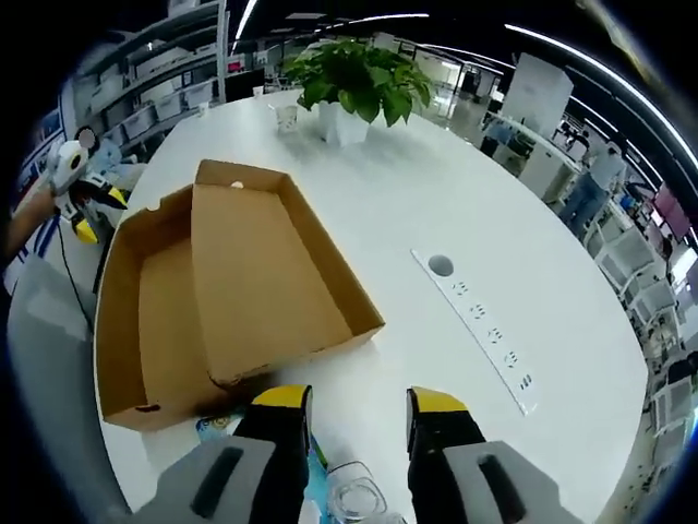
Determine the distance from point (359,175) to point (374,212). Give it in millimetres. Roughly 128 mm in a straight line.
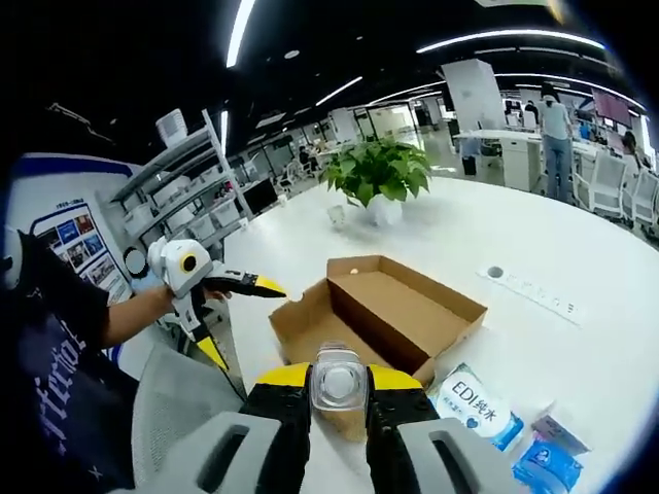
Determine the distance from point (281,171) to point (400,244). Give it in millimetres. Roughly 5947 mm in a straight line.
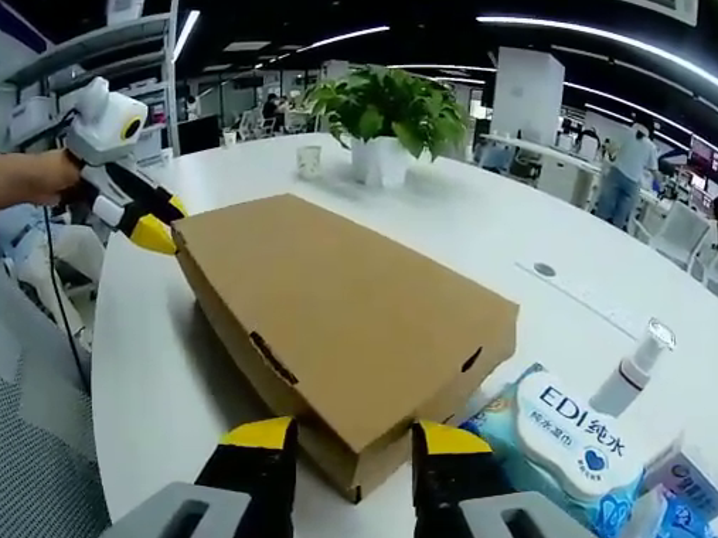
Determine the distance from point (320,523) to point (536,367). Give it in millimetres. Roughly 188 mm in a straight line.
